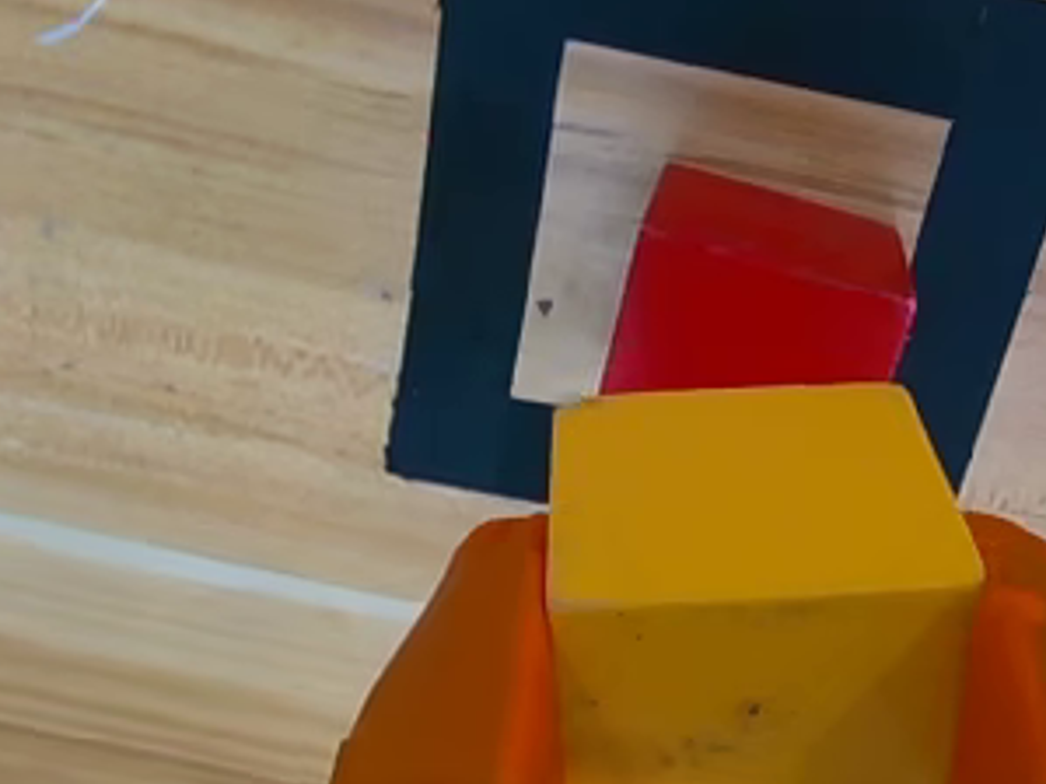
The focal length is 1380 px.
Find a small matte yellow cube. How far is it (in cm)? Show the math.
Location: (767, 565)
Edge pixels: (559, 650), (964, 637)
Apparent size = √((964 − 559)² + (650 − 637)²) = 405 px
True size ≈ 3.8 cm
Distance from the camera = focal length × true size ÷ apparent size = 1380 × 3.8 ÷ 405 = 12.9 cm
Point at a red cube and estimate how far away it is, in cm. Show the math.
Location: (757, 285)
Edge pixels: (632, 275), (903, 343)
Apparent size = √((903 − 632)² + (343 − 275)²) = 279 px
True size ≈ 3.8 cm
Distance from the camera = focal length × true size ÷ apparent size = 1380 × 3.8 ÷ 279 = 18.8 cm
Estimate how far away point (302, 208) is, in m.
0.230
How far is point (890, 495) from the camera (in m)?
0.136
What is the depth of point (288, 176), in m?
0.228
